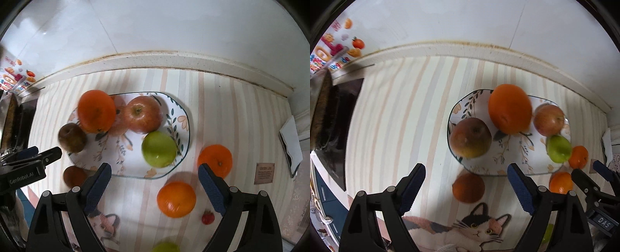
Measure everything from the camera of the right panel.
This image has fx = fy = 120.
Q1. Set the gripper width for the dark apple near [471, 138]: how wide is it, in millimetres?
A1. about 64 mm

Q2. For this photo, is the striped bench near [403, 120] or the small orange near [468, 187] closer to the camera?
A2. the small orange

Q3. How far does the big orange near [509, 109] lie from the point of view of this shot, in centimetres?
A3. about 15.8 cm

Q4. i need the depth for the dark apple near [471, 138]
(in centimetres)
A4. about 16.1 cm

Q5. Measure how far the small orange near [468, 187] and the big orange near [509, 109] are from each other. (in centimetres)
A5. about 13.2 cm

